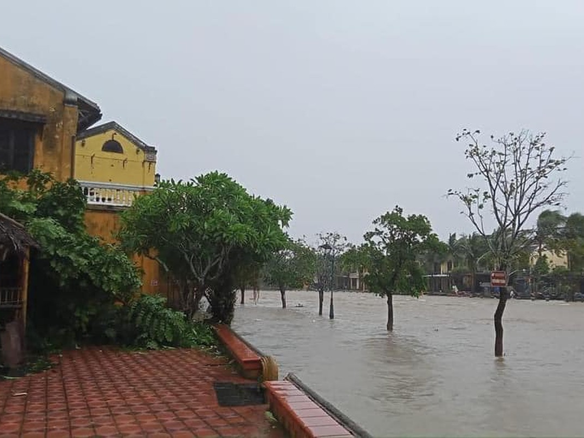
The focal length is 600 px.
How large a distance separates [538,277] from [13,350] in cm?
5637

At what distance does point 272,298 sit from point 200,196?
38061mm

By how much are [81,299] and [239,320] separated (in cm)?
1357

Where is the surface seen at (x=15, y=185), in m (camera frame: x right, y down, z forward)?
(-5.62, -0.68, 12.25)

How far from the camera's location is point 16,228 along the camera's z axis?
804cm

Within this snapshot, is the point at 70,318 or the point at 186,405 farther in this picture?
the point at 70,318

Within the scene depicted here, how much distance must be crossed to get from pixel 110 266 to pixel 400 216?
9876 mm

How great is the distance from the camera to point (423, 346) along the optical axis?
15337 millimetres

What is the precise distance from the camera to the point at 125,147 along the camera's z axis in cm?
1974

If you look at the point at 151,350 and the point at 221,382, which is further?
the point at 151,350

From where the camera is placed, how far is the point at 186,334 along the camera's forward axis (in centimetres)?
1112

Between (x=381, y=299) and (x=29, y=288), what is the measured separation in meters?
42.4

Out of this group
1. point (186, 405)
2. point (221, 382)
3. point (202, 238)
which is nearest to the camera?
point (186, 405)

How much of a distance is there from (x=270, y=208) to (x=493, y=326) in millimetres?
13038

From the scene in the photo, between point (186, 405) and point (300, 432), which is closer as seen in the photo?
point (300, 432)

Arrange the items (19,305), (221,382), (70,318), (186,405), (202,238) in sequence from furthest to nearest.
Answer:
(202,238) → (70,318) → (19,305) → (221,382) → (186,405)

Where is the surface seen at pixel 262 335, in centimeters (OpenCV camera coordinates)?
(-87, 341, 1760)

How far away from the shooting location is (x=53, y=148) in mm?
13733

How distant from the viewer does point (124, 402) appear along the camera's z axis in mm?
6199

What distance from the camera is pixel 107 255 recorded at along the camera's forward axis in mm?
10100

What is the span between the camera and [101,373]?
7.99 meters

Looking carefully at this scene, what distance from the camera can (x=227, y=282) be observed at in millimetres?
14495

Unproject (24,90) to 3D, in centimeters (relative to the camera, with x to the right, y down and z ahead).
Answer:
(-606, -293, 1368)
